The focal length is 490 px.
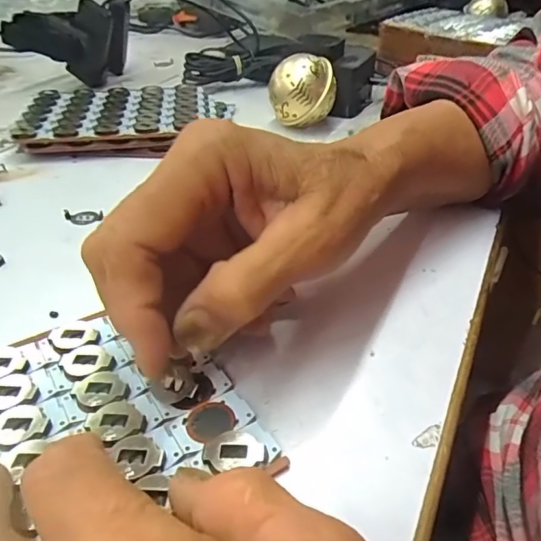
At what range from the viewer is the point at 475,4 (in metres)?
0.66

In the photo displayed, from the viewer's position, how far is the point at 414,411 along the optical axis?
18.9cm

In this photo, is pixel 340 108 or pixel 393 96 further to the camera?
pixel 340 108

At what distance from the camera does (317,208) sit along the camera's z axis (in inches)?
6.97

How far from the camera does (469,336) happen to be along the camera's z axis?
0.729 ft

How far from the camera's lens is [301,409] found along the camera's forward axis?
7.54 inches

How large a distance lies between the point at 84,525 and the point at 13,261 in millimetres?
208

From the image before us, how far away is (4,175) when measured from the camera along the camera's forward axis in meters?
0.36

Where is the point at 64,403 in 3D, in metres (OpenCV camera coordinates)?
(-0.081, 0.053, 0.192)

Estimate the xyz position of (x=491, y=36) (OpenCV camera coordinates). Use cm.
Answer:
(21.9, -23.0, 48.5)

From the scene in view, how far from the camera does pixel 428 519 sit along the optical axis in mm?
156

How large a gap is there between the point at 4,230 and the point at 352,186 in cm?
22.1

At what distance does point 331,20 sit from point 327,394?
0.54 m

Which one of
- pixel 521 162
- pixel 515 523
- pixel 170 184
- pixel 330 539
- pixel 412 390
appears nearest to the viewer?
pixel 330 539

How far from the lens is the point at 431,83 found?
0.944 ft

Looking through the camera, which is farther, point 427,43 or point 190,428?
point 427,43

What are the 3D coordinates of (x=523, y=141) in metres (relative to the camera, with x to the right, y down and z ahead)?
(0.142, -0.072, 0.273)

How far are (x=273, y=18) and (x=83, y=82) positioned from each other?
0.24m

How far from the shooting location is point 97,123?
15.61 inches

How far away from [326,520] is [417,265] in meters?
0.17

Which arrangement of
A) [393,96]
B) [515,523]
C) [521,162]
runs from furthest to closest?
[393,96], [521,162], [515,523]

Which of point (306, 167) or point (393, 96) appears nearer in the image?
point (306, 167)

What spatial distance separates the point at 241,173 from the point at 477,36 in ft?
1.39
